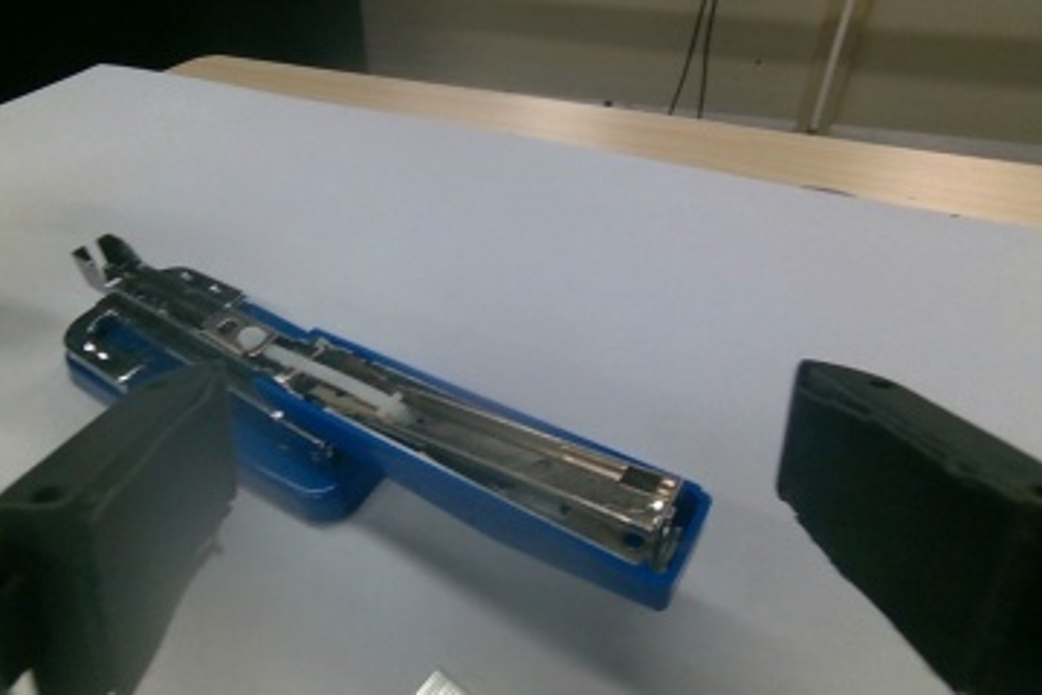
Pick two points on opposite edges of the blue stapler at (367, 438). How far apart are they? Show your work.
Physical span ≈ 4.5 cm
Edges: (333, 519), (398, 365)
Apparent span = √((398 - 333)² + (519 - 365)²) = 167 px
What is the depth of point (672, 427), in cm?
18.1
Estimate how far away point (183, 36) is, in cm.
93.0
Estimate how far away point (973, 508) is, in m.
0.062
